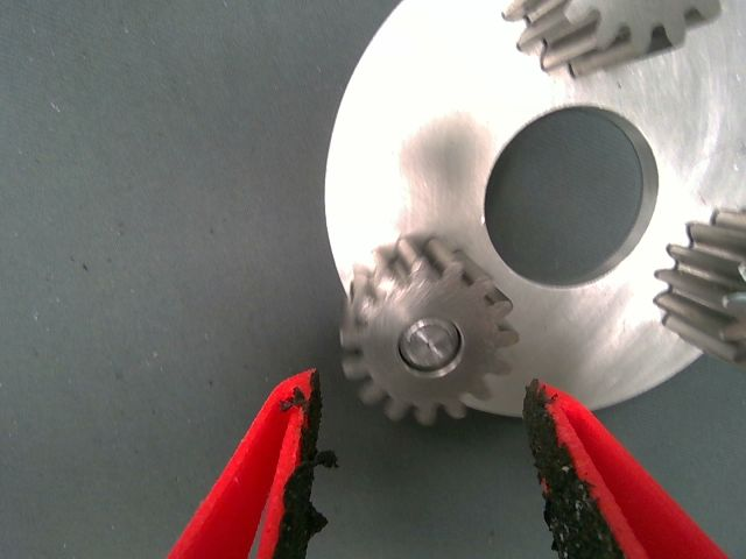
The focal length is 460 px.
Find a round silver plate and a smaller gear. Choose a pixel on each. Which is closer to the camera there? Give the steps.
Round silver plate: at (385, 176), depth: about 12.7 cm
Smaller gear: at (429, 345), depth: about 10.4 cm
Depths: 10.4 < 12.7
Closer: smaller gear
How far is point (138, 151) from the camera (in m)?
0.13
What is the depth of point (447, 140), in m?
0.13
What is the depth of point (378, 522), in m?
0.17
